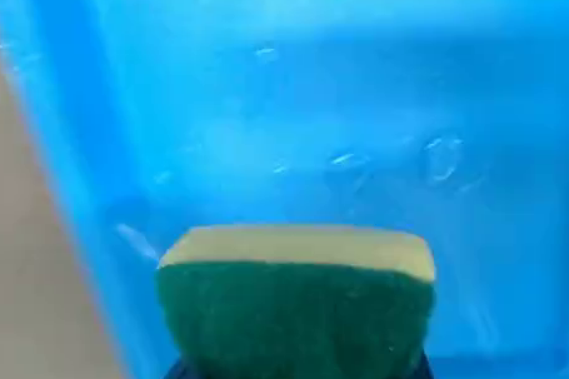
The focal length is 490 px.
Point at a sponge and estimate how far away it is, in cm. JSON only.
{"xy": [297, 317], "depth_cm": 10.9}
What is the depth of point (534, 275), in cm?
24.8
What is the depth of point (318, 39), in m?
0.199
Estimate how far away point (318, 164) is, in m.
0.223
